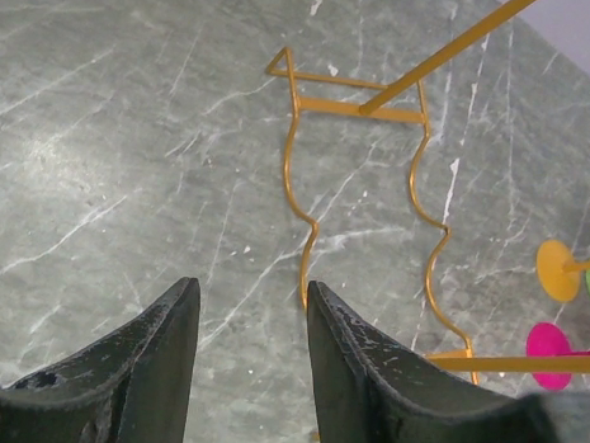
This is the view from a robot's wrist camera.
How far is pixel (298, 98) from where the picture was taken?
Around 45.5 cm
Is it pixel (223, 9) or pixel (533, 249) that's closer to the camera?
Pixel (223, 9)
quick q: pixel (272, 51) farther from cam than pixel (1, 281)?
Yes
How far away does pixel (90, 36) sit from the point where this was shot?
Around 40.7 cm
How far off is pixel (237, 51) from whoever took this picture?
Around 47.5 cm
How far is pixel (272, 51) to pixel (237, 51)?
Around 3.8 cm
